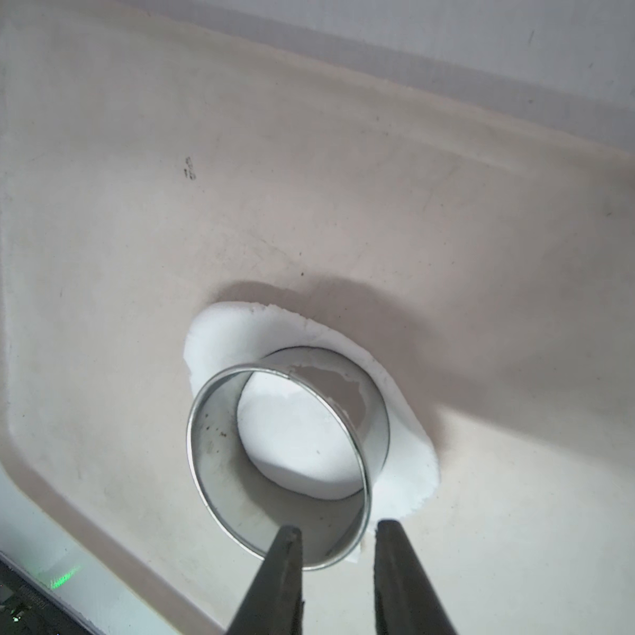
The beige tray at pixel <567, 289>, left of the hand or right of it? To center on the beige tray at pixel <567, 289>, the arm must translate right.
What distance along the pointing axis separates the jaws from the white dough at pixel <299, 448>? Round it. The gripper's remaining advance to be level with the white dough at pixel <299, 448> is 5 cm.
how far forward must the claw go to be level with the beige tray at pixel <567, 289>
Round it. Moving straight along its axis, the tool tip reaches the level of the beige tray at pixel <567, 289> after 3 cm.
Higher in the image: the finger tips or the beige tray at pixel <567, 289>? The beige tray at pixel <567, 289> is higher in the image.
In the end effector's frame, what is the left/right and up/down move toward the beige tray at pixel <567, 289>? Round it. To line the gripper up with the beige tray at pixel <567, 289> in its own frame, it should move 7 cm to the right and 5 cm up.
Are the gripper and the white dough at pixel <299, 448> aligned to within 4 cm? Yep.
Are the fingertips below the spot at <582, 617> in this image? Nope.
